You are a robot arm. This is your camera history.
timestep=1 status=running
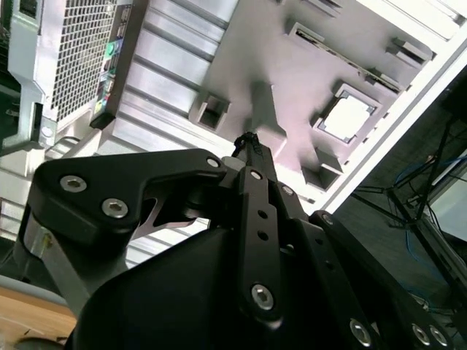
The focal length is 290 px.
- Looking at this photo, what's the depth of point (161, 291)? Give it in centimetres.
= 6.3
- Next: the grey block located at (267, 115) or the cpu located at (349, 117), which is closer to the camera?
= grey block
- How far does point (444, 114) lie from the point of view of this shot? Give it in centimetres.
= 120.3
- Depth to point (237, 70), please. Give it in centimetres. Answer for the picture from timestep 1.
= 34.1
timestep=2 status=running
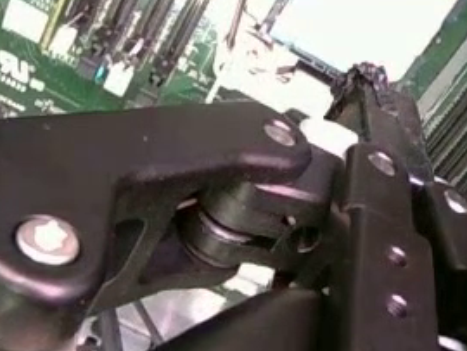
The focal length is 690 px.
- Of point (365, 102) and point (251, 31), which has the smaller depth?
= point (365, 102)
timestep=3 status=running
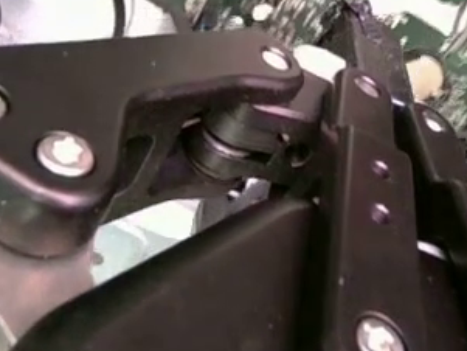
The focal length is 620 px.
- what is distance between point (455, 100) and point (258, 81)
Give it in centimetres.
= 15.8
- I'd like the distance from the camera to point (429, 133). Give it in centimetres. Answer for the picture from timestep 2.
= 23.5
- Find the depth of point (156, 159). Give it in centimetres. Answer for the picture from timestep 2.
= 9.7
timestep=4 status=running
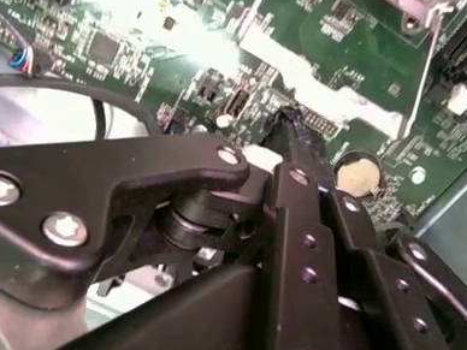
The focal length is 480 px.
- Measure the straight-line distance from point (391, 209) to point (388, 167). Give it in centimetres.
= 2.4
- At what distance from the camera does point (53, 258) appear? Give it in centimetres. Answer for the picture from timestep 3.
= 7.8
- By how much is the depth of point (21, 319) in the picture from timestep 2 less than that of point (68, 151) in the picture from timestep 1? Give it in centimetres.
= 21.5
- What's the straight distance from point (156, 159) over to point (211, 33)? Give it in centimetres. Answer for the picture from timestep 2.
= 14.1
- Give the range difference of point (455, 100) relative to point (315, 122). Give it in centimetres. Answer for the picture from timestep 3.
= 12.4
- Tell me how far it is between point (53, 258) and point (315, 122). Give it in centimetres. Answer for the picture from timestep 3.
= 5.6
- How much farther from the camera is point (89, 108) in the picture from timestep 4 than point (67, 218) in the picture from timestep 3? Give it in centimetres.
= 15.9
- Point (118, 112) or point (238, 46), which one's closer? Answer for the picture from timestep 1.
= point (238, 46)
